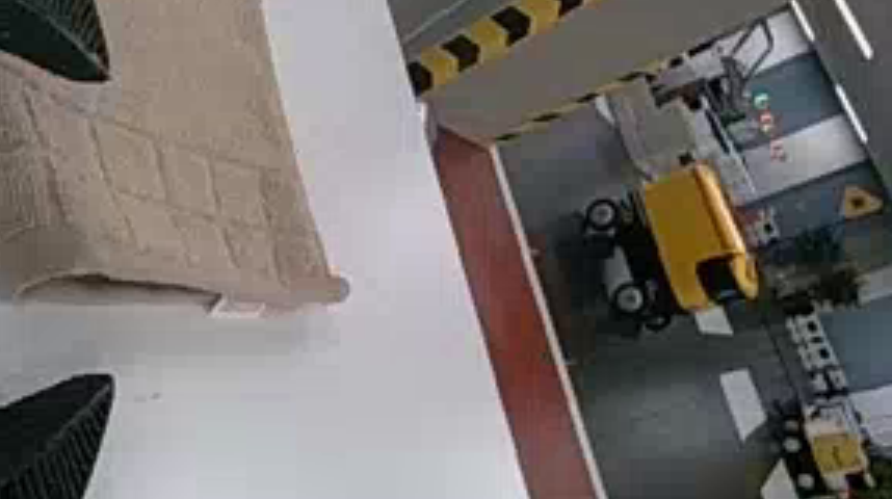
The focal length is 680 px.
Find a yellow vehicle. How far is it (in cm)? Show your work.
Pixel: (709, 266)
Edge pixels: (673, 177), (723, 301)
Size in the image = sqrt((723 - 673)^2 + (301 - 177)^2) = 134 px
Physical size ≈ 72.9 cm
Depth = focal length * physical size / size in the image = 680 * 72.9 / 134 = 369.9 cm
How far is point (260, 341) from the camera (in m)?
0.284
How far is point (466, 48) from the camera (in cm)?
229.8
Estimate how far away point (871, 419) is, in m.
11.858
